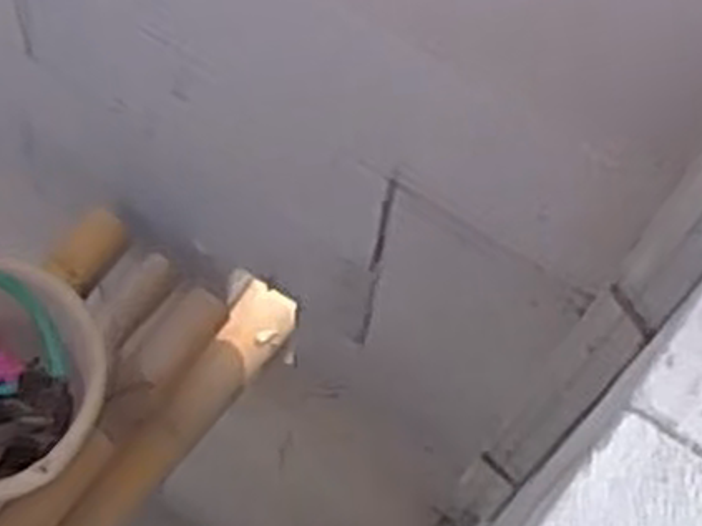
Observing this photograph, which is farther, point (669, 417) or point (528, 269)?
point (528, 269)

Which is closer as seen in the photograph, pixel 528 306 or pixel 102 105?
pixel 528 306

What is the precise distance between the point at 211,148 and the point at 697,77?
59.0 cm

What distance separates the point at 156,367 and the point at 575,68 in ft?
2.632

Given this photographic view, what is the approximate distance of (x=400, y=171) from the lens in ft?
3.551

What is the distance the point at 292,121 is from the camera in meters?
1.126

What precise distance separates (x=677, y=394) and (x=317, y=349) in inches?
39.26

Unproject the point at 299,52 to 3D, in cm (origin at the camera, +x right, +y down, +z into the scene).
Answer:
(-4.0, -16.2, 101.8)

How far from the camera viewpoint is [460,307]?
3.977 ft

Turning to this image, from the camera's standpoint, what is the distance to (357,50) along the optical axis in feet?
3.198

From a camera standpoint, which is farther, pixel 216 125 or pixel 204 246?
pixel 204 246

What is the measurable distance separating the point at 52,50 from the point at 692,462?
849 millimetres

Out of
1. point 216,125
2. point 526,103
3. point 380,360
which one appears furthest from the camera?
point 380,360

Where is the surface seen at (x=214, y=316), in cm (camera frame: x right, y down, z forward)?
(-16.1, 6.3, 154.7)

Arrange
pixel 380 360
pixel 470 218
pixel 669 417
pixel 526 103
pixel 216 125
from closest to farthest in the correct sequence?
pixel 669 417 → pixel 526 103 → pixel 470 218 → pixel 216 125 → pixel 380 360

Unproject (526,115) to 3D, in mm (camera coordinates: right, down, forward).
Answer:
(116, -98, 898)

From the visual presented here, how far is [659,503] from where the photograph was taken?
0.612 m

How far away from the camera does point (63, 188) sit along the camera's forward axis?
5.273 feet

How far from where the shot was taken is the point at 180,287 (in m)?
1.564

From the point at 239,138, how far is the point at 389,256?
6.91 inches

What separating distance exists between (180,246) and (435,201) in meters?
0.533

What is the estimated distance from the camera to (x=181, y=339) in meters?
1.528

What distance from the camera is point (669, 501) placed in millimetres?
612
